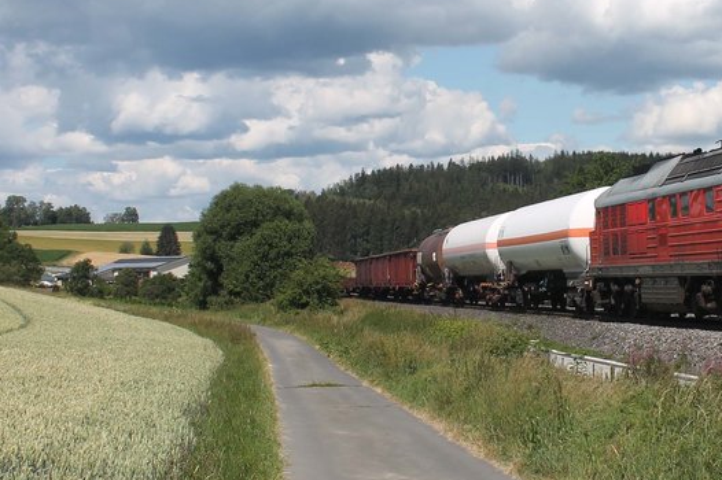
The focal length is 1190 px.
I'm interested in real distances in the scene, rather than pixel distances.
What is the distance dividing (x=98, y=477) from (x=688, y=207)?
20320mm

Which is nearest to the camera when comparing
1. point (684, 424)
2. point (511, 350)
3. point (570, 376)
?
point (684, 424)

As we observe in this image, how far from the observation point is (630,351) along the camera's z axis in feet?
78.5

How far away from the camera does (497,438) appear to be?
1591 centimetres

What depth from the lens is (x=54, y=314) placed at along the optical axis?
45265mm

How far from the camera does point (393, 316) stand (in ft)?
145

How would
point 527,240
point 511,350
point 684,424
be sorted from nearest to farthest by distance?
point 684,424 < point 511,350 < point 527,240

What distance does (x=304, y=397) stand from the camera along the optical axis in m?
25.3

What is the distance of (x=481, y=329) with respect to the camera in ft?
91.2

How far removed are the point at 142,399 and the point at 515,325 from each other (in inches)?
710

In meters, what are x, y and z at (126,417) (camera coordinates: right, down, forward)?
(-2.78, 2.15, 15.18)

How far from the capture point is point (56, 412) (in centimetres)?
1433

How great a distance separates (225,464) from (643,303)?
20.2m

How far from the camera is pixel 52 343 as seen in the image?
29199 millimetres

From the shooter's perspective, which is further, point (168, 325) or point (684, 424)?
point (168, 325)

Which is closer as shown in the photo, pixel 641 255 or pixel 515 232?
pixel 641 255

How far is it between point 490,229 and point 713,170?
72.1 feet

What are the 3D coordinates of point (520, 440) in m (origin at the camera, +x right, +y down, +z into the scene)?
(2.02, 2.54, 15.03)

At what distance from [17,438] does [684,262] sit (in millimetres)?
19754

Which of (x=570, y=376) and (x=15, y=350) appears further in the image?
(x=15, y=350)

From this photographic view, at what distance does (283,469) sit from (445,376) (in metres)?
8.13

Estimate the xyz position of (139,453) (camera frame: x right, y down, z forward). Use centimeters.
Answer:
(-207, 203, 1194)

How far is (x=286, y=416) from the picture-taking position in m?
21.4
